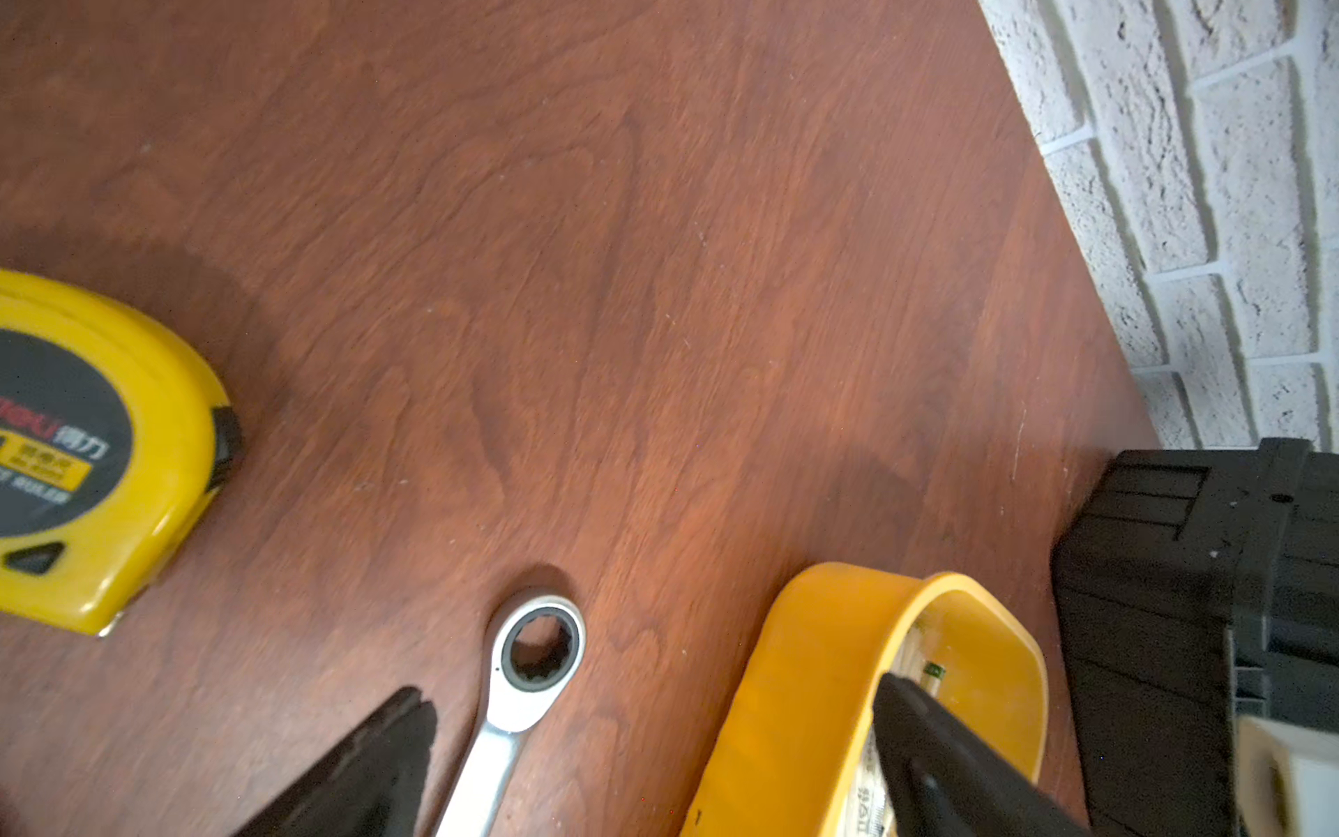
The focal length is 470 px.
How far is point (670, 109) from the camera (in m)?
0.180
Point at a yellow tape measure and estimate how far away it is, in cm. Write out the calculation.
Pixel: (118, 423)
Endpoints: (120, 304), (120, 612)
Apparent size = 612 − 304 = 308 px
Real size ≈ 5.7 cm
Distance from the camera = focal length × real size / apparent size = 470 × 5.7 / 308 = 8.7 cm
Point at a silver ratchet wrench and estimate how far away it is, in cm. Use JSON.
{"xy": [523, 687], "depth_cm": 14.7}
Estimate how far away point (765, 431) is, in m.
0.212
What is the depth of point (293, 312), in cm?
12.2
